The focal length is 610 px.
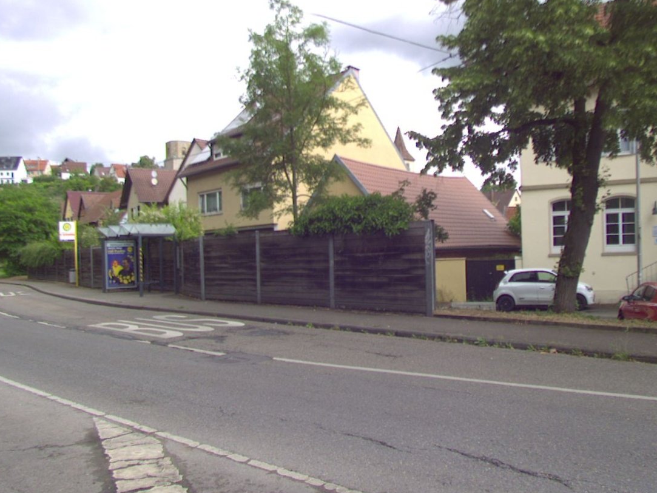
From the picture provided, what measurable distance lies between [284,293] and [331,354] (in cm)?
726

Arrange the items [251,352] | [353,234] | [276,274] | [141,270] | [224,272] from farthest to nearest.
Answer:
[141,270]
[224,272]
[276,274]
[353,234]
[251,352]

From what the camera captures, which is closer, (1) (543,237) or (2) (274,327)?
(2) (274,327)

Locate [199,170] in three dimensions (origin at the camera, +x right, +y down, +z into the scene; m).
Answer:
(-7.98, -4.58, 37.63)

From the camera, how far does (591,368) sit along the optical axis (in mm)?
7906

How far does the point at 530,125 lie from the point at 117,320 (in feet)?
38.3

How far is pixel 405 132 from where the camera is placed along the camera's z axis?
50.6ft

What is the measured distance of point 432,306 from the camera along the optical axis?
43.2ft

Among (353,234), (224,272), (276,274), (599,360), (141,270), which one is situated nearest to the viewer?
(599,360)

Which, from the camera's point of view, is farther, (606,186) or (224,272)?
(224,272)

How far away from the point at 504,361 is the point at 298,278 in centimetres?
850

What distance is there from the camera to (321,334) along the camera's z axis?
11937 mm

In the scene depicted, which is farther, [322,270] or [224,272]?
[224,272]

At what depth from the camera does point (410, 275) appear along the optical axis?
13.6m

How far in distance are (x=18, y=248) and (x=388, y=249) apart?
4283 cm

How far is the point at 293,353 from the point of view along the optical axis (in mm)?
10023

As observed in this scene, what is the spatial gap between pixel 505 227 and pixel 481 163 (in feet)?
75.1

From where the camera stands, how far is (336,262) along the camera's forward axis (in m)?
15.3

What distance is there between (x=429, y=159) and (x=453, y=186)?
22288 mm

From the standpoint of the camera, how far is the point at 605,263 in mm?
23724

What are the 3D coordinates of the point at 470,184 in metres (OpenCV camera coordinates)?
(9.18, -3.92, 39.33)

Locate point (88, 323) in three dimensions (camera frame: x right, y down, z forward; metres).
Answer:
(-6.29, 1.97, 15.82)

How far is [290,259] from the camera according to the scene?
16539 millimetres
